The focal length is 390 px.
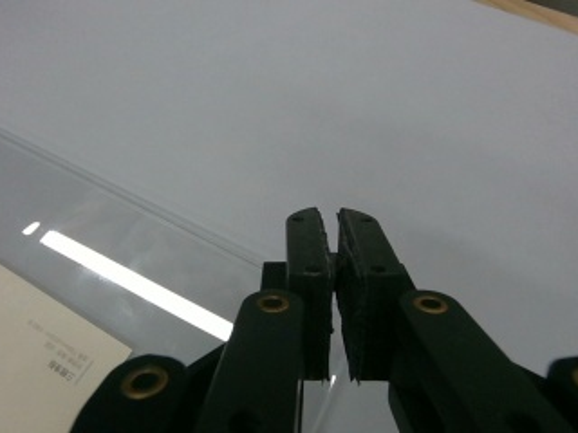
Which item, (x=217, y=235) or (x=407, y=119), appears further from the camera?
(x=407, y=119)

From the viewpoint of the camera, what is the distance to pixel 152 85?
0.214 m

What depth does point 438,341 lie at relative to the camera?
60 mm

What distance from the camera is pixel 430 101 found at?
0.216 meters

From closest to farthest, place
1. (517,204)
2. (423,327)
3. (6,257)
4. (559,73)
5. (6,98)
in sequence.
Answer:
(423,327)
(6,257)
(517,204)
(6,98)
(559,73)

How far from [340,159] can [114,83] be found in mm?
129

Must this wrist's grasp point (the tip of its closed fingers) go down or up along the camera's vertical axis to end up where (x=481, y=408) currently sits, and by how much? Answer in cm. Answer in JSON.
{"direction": "down", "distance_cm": 1.7}

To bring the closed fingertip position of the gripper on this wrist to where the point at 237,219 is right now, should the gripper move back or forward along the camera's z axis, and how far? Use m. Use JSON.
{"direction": "forward", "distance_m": 0.064}

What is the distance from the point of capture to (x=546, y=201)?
0.187 metres

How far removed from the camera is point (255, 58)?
227 mm

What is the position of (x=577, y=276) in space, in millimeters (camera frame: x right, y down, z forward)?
(126, 26, 168)

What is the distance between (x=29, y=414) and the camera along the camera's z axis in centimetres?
13.6

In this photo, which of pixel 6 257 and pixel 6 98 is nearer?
pixel 6 257

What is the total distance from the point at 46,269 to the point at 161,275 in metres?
0.047

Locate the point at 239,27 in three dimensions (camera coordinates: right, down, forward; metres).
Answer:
(-0.030, -0.116, 0.240)

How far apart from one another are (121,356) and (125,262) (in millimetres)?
38

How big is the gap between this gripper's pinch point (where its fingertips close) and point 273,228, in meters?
0.065

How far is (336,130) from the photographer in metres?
0.203

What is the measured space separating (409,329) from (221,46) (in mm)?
213

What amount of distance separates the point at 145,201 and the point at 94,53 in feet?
0.355

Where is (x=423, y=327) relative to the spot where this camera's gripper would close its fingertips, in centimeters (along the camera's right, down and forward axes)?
(1.1, 1.2, -4.9)

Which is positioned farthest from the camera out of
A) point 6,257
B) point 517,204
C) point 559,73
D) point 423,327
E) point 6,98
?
point 559,73

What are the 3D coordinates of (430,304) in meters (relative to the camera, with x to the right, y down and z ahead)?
(0.026, 0.016, 0.072)

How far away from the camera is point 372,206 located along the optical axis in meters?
0.182

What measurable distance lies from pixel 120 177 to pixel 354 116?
0.122 meters

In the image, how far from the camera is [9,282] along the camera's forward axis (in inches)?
6.24

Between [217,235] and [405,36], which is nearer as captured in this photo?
[217,235]
